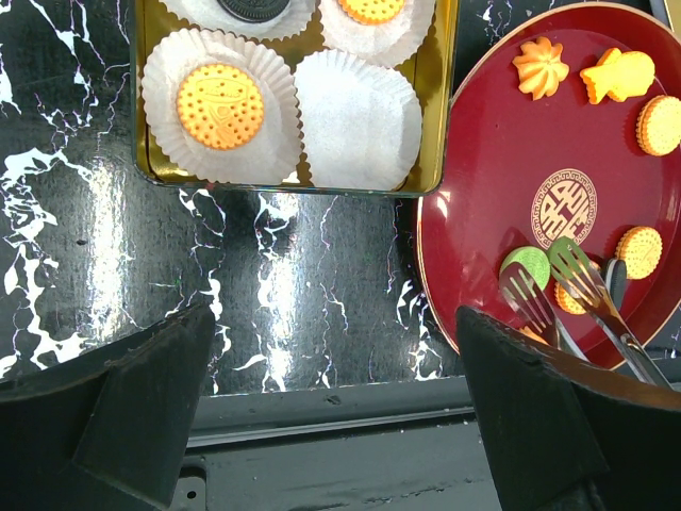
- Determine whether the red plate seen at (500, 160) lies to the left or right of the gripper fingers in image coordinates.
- Right.
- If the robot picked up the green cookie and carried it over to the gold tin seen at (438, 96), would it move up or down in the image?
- Up.
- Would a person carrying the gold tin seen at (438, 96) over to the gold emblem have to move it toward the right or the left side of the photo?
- Right.
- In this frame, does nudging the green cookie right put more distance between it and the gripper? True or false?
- True.
